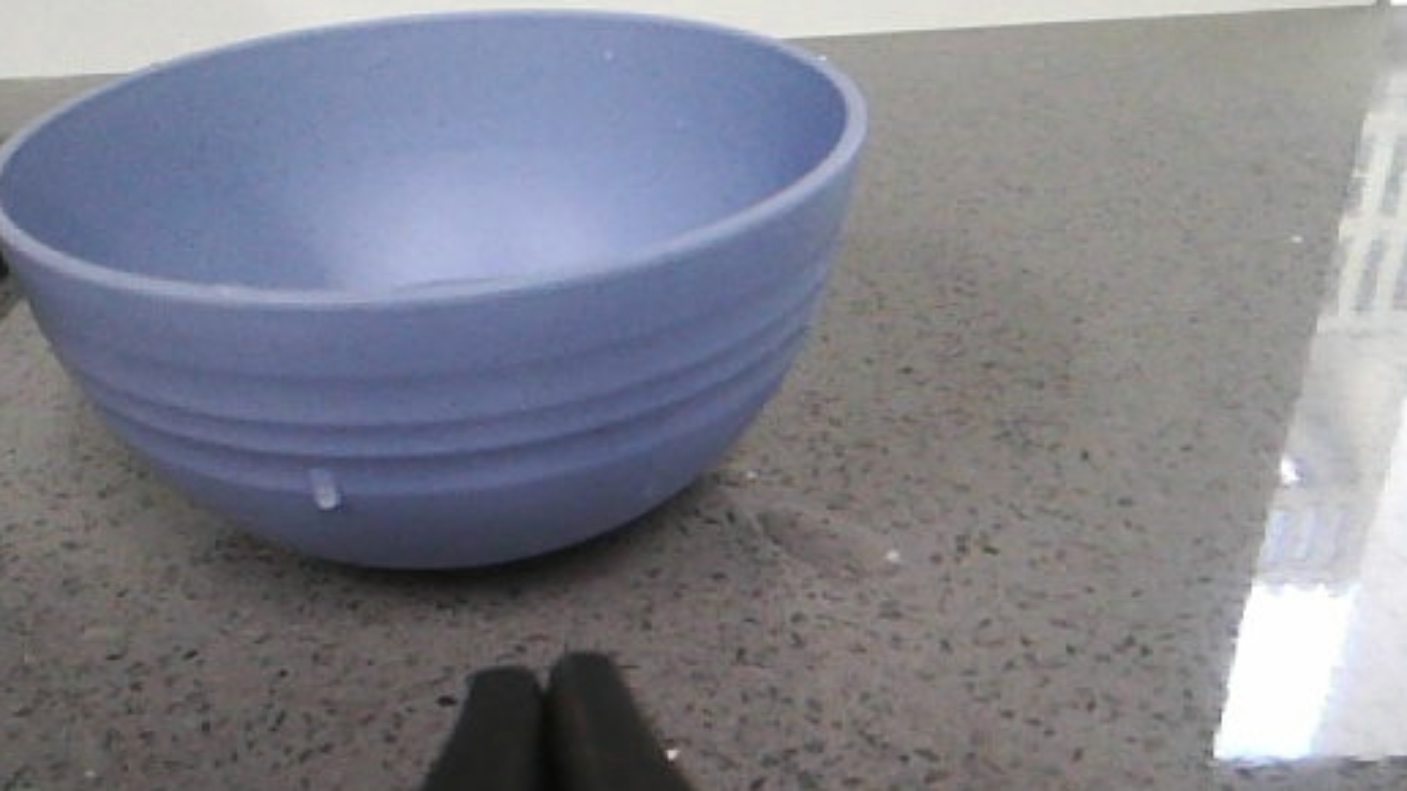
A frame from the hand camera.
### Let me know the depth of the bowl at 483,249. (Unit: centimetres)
31.0 centimetres.

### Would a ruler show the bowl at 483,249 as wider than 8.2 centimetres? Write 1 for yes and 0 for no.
1

